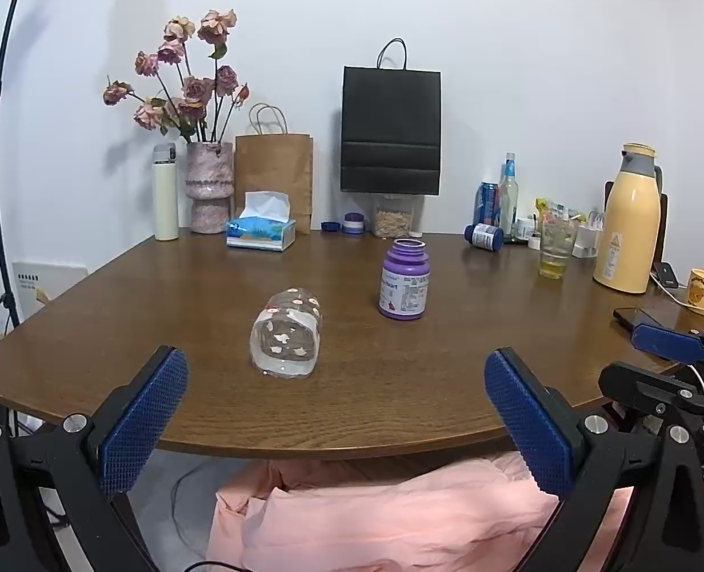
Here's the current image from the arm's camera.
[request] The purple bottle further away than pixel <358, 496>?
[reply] yes
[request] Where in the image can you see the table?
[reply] <394, 397>
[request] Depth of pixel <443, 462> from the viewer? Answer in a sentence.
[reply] It's 13.0 in away.
